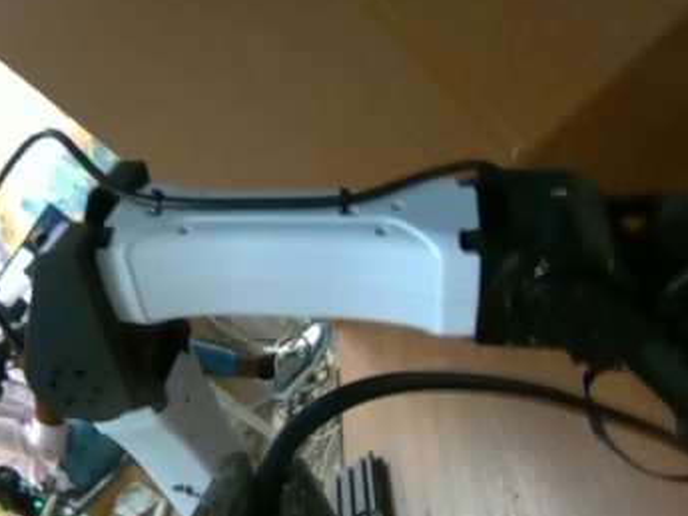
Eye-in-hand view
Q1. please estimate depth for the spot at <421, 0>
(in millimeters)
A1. Somewhere near 825 mm.

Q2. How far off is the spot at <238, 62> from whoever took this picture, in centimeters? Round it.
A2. Maybe 84 cm.

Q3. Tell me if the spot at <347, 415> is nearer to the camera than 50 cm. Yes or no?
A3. no

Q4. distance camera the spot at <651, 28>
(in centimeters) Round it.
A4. I'd say 86 cm.

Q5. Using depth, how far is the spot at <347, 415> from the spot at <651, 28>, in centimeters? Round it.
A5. 63 cm or so.

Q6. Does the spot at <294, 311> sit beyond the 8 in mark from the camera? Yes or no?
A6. yes

